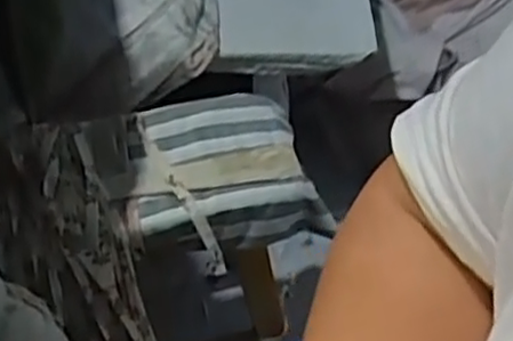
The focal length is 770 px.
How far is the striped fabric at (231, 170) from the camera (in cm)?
88.0
